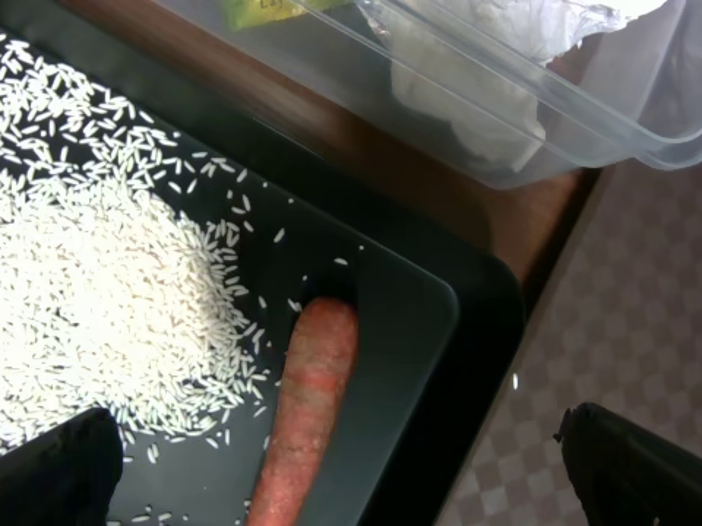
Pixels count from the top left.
my fingertips and the black tray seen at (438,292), less than 7.7 centimeters apart? (Y/N)

N

